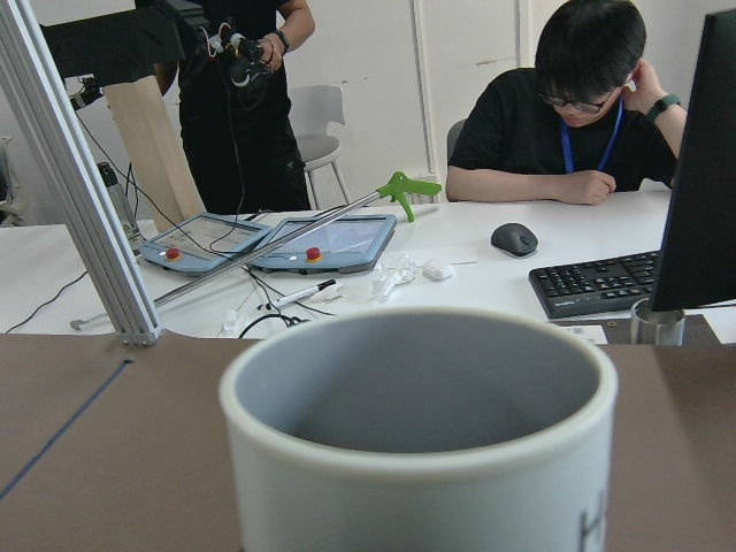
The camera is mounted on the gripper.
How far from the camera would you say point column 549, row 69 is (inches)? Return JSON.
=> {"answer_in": 42.9}
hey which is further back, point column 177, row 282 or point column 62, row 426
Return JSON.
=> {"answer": "point column 177, row 282"}
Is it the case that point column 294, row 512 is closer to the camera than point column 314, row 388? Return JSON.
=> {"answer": true}
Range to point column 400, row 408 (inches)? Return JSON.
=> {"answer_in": 6.0}
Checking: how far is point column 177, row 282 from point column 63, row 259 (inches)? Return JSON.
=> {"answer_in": 18.6}
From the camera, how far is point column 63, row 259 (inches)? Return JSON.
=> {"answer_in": 56.3}
